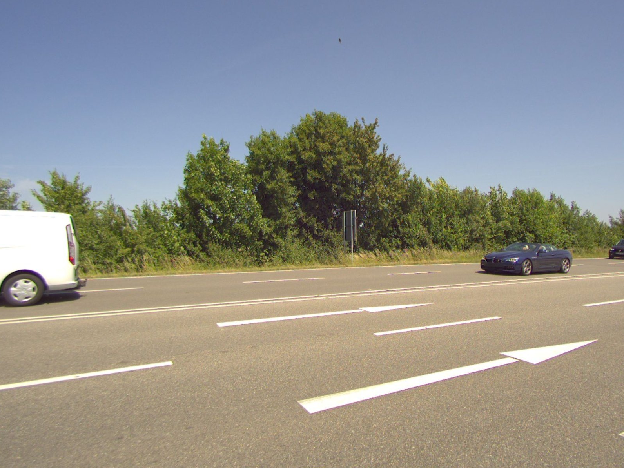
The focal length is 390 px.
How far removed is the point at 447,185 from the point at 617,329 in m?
25.3

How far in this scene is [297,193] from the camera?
2624cm

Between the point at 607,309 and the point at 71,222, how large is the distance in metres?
11.7

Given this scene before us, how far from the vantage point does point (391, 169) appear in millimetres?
25302

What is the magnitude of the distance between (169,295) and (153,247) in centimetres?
1211

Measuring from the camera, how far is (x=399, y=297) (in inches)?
361

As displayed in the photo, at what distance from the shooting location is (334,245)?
23677 mm

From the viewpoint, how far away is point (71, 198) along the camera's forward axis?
20141 mm

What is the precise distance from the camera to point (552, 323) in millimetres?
6534

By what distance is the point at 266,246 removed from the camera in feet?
77.0

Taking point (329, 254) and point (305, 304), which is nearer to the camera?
point (305, 304)

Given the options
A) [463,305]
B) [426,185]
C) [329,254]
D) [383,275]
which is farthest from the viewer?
[426,185]

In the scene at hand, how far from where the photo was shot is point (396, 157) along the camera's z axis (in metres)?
25.8

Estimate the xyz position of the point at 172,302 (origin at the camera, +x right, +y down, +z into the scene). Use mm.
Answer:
(-3018, 1415, 8428)

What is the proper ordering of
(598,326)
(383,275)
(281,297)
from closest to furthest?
(598,326) → (281,297) → (383,275)

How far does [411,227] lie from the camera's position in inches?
1068

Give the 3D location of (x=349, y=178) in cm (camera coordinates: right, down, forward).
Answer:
(230, -326, 2371)

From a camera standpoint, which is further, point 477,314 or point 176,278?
point 176,278

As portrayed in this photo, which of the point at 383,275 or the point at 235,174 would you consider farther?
the point at 235,174

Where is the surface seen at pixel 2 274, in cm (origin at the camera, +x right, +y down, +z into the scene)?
(-632, 79, 803)

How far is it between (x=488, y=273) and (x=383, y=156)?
10928 mm

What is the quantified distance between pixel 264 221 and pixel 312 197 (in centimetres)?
323

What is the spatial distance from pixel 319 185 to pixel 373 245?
5.29 metres
